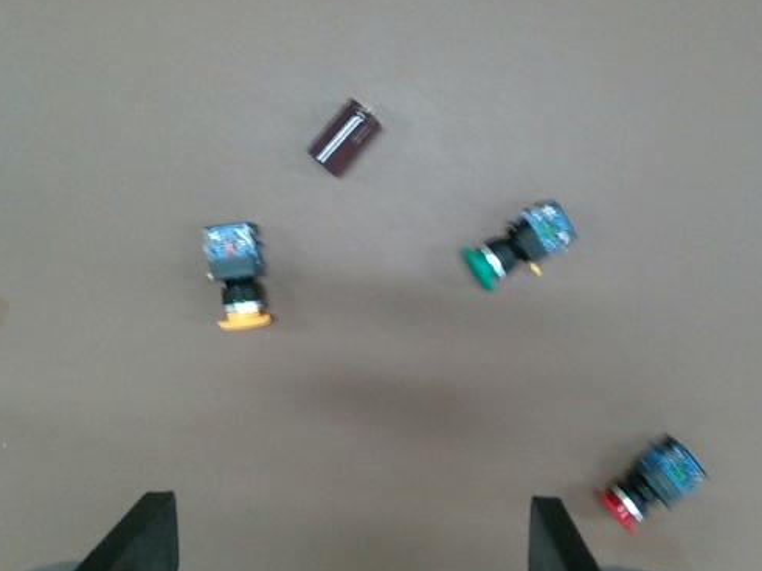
(1) Can I get the width of the dark cylindrical capacitor @ (354, 126)? Use centimeters.
Solution: 2.9 centimeters
(2) Give the true size of the dark cylindrical capacitor @ (354, 126) along its longest axis.
A: 10.7 centimeters
B: 5.1 centimeters
Solution: B
(3) Please tell me the depth of the dark cylindrical capacitor @ (354, 126) as seen from the camera.
A: 26.4 centimeters
B: 43.2 centimeters
Solution: B
